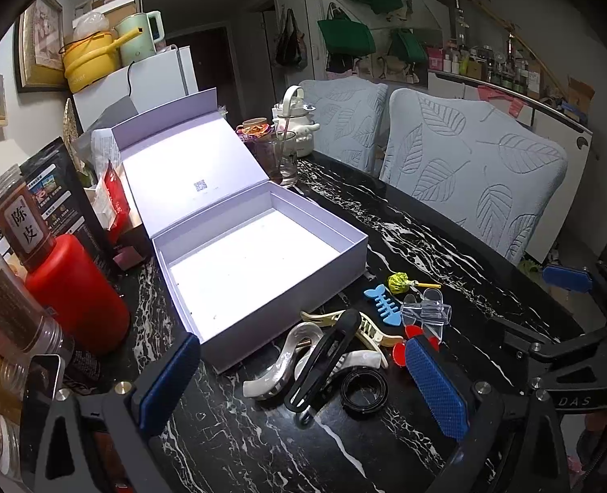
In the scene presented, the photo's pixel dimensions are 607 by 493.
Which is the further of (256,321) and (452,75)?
(452,75)

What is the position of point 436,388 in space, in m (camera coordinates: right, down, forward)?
(0.049, 0.051, 0.070)

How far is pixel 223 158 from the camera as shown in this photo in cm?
40.8

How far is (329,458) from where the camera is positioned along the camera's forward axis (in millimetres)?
155

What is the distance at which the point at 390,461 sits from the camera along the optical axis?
0.473 feet

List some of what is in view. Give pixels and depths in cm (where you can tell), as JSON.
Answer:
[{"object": "red canister", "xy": [75, 296]}, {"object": "black hair clip", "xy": [322, 365], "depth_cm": 18.6}, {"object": "black ring", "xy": [364, 389]}, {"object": "open lavender box", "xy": [261, 267], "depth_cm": 33.7}, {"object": "yellow-green lollipop", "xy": [401, 282], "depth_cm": 26.7}, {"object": "blue fishbone clip", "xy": [383, 304], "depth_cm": 26.6}]

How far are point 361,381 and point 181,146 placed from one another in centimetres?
46.3

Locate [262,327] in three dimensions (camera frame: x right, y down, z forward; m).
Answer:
(-0.041, 0.080, 0.235)

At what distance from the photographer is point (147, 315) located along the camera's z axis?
0.290m

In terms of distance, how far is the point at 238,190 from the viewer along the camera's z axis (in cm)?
39.3

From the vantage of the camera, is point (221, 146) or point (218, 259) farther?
point (221, 146)

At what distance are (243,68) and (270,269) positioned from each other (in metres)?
3.704

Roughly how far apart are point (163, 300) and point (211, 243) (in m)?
0.123

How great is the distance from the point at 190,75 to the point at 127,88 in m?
0.263

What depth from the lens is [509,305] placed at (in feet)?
0.794

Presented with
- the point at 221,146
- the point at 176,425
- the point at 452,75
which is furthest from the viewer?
the point at 452,75

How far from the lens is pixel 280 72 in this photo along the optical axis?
2.397 m

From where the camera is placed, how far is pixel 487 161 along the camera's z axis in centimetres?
39.5
